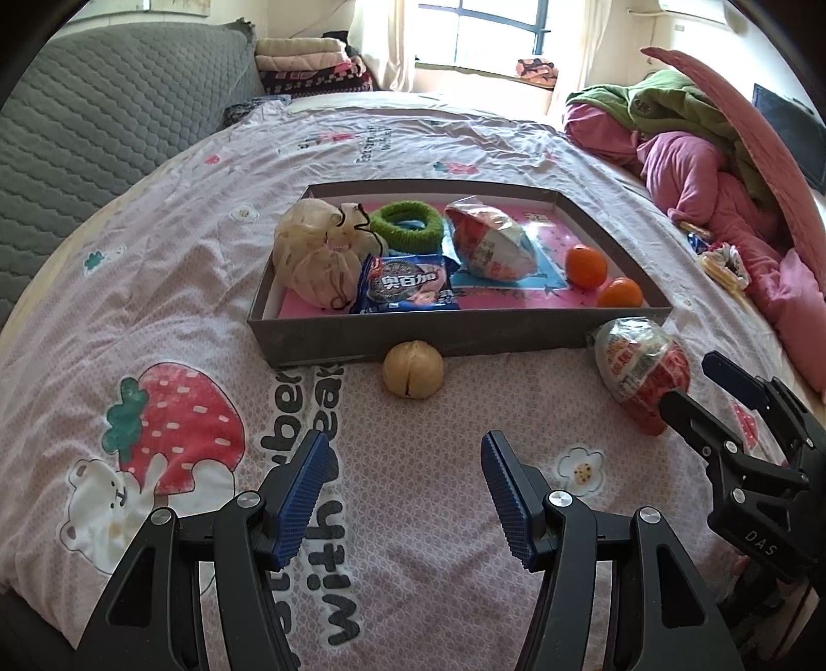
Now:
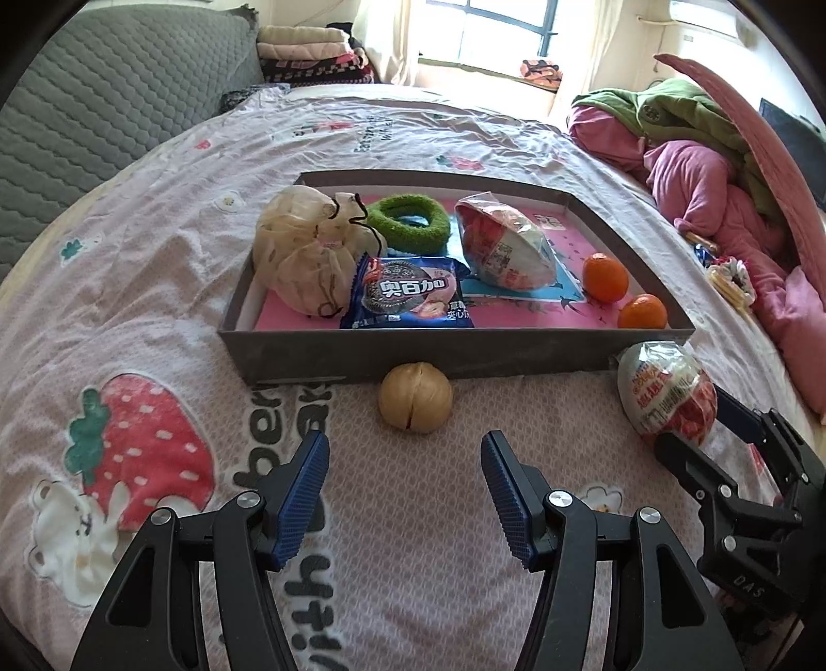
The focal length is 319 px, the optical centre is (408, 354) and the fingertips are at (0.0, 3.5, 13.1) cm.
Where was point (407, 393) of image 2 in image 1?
[405, 365]
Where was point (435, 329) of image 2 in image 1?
[427, 311]
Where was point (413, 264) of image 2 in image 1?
[409, 261]
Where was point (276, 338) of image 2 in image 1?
[296, 326]
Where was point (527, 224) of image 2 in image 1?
[508, 222]
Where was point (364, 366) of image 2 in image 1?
[369, 347]
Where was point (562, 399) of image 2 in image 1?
[543, 370]
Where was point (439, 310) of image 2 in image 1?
[431, 298]
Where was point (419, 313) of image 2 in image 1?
[414, 301]
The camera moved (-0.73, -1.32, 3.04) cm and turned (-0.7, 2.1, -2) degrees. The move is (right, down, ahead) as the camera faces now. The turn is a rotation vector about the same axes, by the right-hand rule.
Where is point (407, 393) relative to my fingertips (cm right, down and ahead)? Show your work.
In image 1: (405, 365)
Lens distortion: small
Without the rotation = (405, 365) rotated by (0.7, -2.1, 2) degrees = (393, 361)
Parallax in y = 361 - 393 = -32 px
Pixels from centre = 361 - 354 = 7 px
Depth = (focal length * move down - pixels from centre * move ahead) / parallax = (319 * (-1.32) - 7 * 3.04) / (-32) = (-421.08 - 21.28) / (-32) = -442.36 / (-32) = 13.8 cm
Right of the camera = (x - centre x) * depth / focal length = (407 - 408) * 13.8 / 319 = 0.0 cm
Down from the camera = (y - centre y) * depth / focal length = (393 - 354) * 13.8 / 319 = 1.7 cm
Offset = (right, down, depth) - fingertips = (0.0, 1.7, 13.8) - (0.0, 3.5, 13.1) = (0.0, -1.8, 0.7) cm
Would closing now pinch that exact spot? maybe
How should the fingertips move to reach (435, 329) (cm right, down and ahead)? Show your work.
In image 1: (427, 311)
Lens distortion: small
Without the rotation = (427, 311) rotated by (0.7, -2.1, 2) degrees = (417, 308)
Parallax in y = 308 - 329 = -21 px
Pixels from centre = 308 - 354 = -46 px
Depth = (focal length * move down - pixels from centre * move ahead) / parallax = (319 * (-1.32) - (-46) * 3.04) / (-21) = (-421.08 - (-139.84)) / (-21) = -281.24 / (-21) = 13.4 cm
Right of the camera = (x - centre x) * depth / focal length = (435 - 408) * 13.4 / 319 = 1.1 cm
Down from the camera = (y - centre y) * depth / focal length = (329 - 354) * 13.4 / 319 = -1.1 cm
Offset = (right, down, depth) - fingertips = (1.1, -1.1, 13.4) - (0.0, 3.5, 13.1) = (1.1, -4.6, 0.3) cm
Would closing now pinch that exact spot? no
